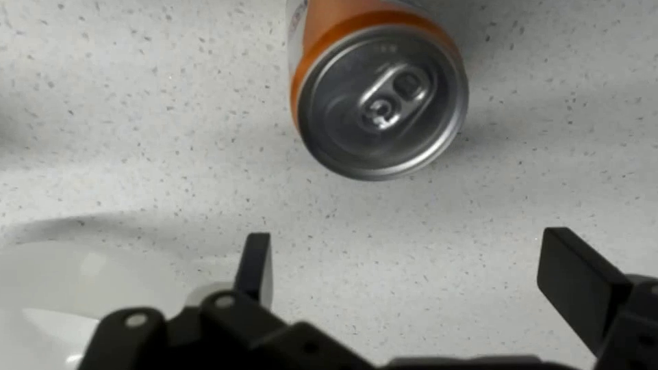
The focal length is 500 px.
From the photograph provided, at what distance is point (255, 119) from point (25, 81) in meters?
0.116

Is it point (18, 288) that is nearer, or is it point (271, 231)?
point (18, 288)

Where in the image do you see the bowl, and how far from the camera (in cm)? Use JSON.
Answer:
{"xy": [7, 343], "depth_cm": 34.6}

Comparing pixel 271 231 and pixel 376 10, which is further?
pixel 271 231

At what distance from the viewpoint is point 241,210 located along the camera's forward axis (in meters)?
0.307

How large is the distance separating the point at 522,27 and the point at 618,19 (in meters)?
0.048

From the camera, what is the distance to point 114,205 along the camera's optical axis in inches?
11.69

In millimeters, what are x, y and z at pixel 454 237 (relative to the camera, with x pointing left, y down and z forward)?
(-83, 35, 337)

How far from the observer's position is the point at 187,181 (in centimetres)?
29.1

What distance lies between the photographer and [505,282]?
368mm

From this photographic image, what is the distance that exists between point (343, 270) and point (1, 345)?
0.248 metres

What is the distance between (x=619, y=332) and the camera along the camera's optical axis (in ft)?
0.305

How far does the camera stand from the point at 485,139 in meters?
0.292

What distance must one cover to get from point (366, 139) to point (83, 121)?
0.174 m

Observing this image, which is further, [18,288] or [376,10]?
[18,288]

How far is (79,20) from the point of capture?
0.232 meters

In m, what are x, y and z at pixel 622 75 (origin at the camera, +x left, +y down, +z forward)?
(-0.157, -0.059, 0.275)

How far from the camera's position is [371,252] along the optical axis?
338mm
